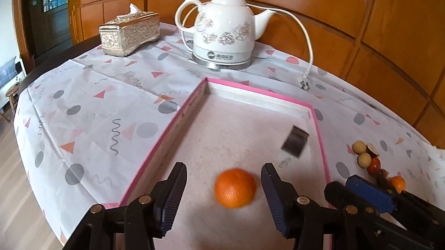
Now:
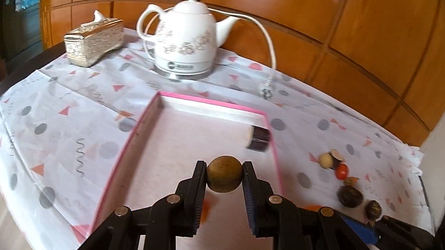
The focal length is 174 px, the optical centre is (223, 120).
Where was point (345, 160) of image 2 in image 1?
[379, 155]
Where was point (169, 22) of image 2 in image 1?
[208, 13]
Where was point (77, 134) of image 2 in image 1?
[114, 115]
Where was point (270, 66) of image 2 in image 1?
[307, 60]
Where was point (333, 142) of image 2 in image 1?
[368, 136]
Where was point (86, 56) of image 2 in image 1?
[123, 46]
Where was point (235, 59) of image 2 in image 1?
[272, 53]
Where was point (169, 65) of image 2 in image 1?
[208, 54]
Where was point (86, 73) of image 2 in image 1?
[123, 61]
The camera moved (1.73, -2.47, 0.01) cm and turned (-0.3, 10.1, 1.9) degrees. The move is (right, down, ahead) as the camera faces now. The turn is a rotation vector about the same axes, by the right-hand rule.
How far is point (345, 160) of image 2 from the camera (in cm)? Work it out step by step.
Match in image 1: (379, 155)
Lens distortion: too large to triangulate
Depth by eye: about 29.6 cm
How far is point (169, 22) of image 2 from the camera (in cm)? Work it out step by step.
Match in image 1: (208, 13)
Lens distortion: too large to triangulate
Depth by eye: about 30.0 cm
